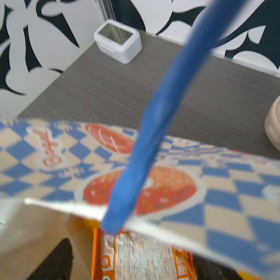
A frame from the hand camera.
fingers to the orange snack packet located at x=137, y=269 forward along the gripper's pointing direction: 4.6 cm
